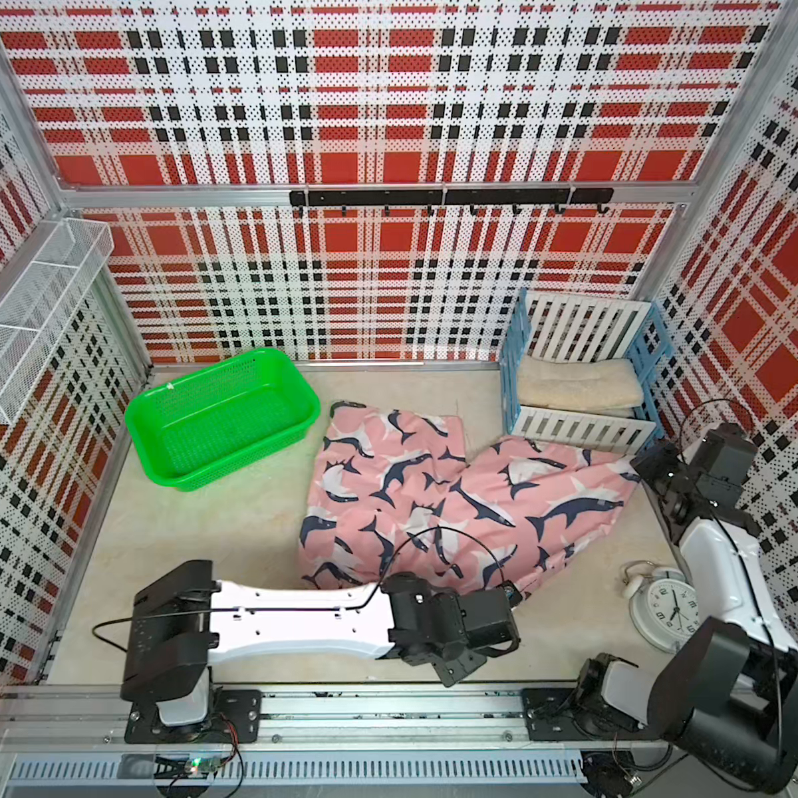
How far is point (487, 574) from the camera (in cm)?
84.7
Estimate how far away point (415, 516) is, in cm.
94.9
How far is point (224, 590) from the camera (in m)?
0.443
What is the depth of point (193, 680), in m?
0.406
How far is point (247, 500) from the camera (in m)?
0.999
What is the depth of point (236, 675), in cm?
79.5
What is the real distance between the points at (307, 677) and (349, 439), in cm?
46.9
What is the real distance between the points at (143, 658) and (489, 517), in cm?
66.6
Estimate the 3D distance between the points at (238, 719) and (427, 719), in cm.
29.2
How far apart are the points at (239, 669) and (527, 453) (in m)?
0.672
